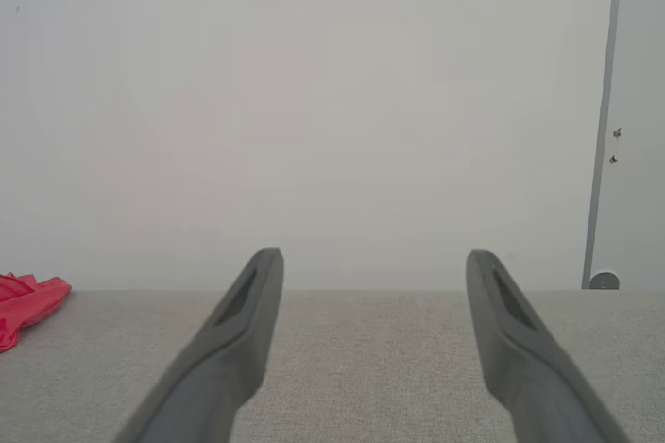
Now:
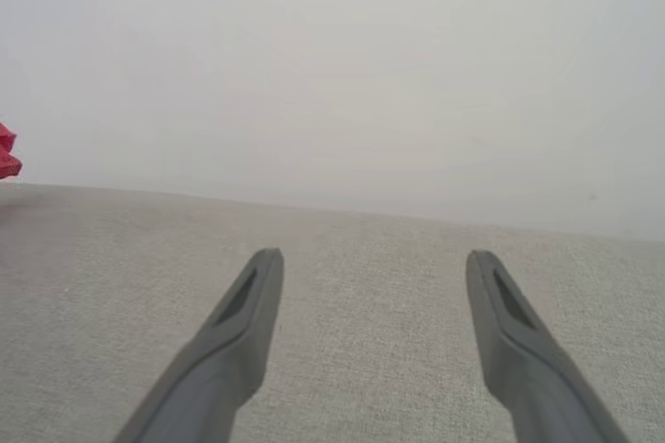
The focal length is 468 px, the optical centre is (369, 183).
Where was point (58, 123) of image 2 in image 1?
[21, 232]
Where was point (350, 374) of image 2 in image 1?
[297, 429]
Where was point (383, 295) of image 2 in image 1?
[324, 360]
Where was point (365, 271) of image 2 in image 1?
[309, 342]
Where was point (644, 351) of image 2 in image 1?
hidden
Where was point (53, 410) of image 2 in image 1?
out of view
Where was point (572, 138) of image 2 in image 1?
[489, 207]
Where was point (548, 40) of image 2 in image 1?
[455, 128]
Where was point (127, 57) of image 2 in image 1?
[89, 167]
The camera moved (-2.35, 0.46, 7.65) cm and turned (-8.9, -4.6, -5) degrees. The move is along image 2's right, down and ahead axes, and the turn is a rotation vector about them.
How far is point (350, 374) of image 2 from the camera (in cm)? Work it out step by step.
Same point in image 1: (297, 429)
Lens distortion: small
With the camera's turn undone = (297, 429) rotated by (8.9, 4.6, 5) degrees = (322, 336)
Shift in y = 336 - 374 = -38 px
Pixels from centre = 336 - 183 = 153 px
Depth = (focal length * move down - pixels from centre * move ahead) / shift = (468 * 0.46 - 153 * 7.65) / (-38) = (215.28 - 1170.45) / (-38) = -955.17 / (-38) = 25.1 cm
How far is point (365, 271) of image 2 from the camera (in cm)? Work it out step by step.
Same point in image 1: (309, 342)
Lens distortion: small
With the camera's turn undone = (309, 342) rotated by (8.9, 4.6, 5) degrees = (339, 260)
Shift in x = 339 - 365 = -26 px
Pixels from centre = 339 - 369 = -30 px
Depth = (focal length * move right - pixels from centre * move ahead) / shift = (468 * (-2.35) - (-30) * 7.65) / (-26) = (-1099.8 - (-229.5)) / (-26) = -870.3 / (-26) = 33.5 cm
